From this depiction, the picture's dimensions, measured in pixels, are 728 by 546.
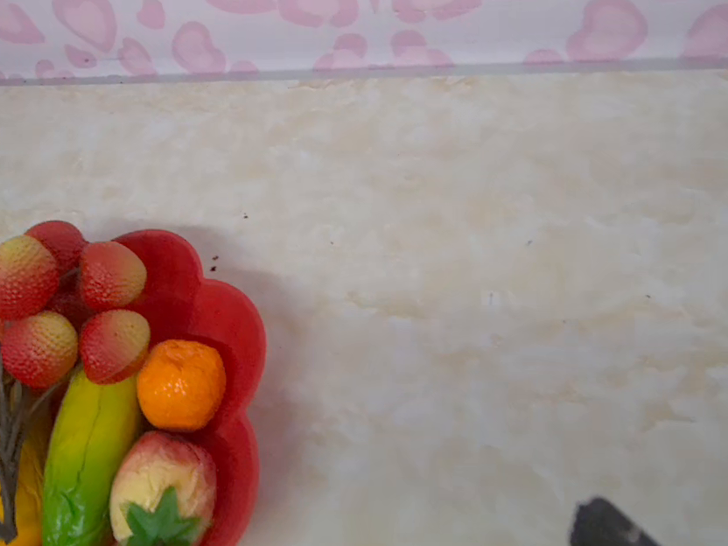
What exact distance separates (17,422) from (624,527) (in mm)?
306

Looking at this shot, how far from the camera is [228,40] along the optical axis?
0.560 metres

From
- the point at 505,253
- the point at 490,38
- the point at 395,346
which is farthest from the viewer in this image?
the point at 490,38

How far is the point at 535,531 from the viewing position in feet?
1.022

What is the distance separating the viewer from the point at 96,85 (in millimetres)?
580

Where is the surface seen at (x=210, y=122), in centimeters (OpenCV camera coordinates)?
(-14.4, -13.1, 51.9)

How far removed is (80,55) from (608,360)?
1.893 feet

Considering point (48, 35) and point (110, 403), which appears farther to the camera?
point (48, 35)

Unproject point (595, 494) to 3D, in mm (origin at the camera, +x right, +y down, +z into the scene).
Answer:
(108, 98, 319)

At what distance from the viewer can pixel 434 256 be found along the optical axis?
1.338 ft

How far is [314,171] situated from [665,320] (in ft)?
0.821

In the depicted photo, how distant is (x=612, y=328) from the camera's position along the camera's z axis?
0.367 metres

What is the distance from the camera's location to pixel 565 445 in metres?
0.333

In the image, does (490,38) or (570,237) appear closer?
(570,237)

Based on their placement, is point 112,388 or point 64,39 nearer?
point 112,388

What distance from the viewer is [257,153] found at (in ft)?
1.594

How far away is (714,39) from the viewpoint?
50.1cm

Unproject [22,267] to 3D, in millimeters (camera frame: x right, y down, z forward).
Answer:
(-171, -2, 274)

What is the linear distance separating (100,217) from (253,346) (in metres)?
0.223

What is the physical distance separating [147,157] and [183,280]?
18.5 centimetres

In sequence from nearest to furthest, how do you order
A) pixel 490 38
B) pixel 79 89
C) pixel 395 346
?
pixel 395 346
pixel 490 38
pixel 79 89

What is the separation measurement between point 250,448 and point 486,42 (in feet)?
1.295

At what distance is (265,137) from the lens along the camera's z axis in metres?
0.496
